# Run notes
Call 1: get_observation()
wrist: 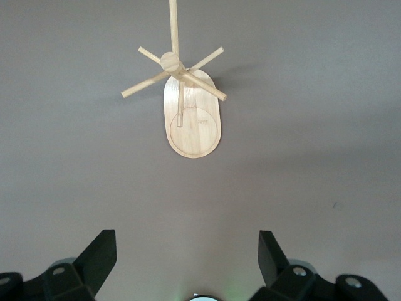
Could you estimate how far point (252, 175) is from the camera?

637 mm

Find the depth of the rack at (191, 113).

600 mm

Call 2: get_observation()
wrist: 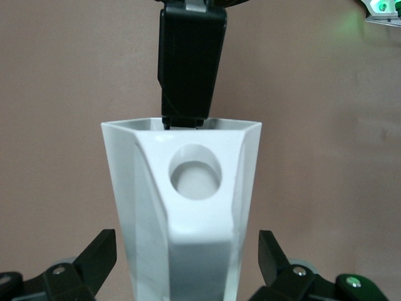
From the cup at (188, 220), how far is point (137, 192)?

51 mm

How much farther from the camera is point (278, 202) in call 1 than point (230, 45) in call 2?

127 mm

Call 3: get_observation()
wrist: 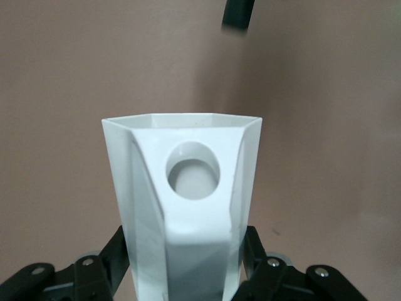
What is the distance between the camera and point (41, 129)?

465 mm

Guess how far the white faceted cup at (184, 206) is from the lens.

103 mm

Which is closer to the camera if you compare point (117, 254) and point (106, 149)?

point (117, 254)

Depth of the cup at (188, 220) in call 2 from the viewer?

116 mm

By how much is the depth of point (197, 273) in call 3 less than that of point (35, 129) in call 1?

513 mm

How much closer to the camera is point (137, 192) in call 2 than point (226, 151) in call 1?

474 mm

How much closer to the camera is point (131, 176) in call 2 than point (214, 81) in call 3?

337 mm

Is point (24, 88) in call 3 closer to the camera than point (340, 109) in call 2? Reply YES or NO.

YES

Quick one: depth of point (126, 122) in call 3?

147 mm

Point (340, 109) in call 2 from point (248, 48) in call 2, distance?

253 mm

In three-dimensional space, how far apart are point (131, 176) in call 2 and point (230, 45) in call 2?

456 mm

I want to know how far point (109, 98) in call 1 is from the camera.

606 mm

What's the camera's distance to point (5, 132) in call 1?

628 mm

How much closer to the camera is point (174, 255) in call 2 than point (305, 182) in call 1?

518 mm

